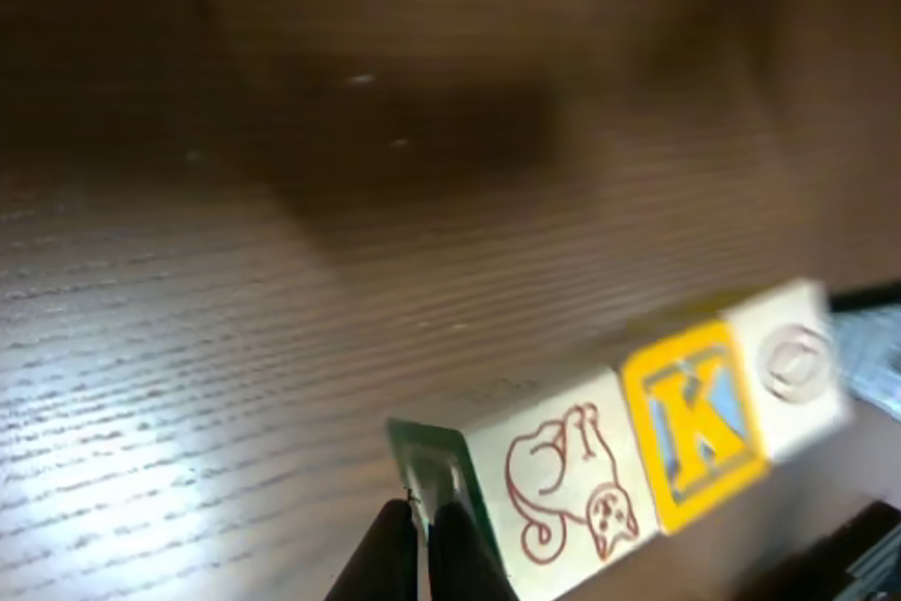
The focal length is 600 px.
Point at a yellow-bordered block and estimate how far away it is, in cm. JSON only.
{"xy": [692, 414], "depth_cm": 9.9}
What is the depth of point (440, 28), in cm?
14.6
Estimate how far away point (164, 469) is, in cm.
14.3
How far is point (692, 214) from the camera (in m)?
0.225
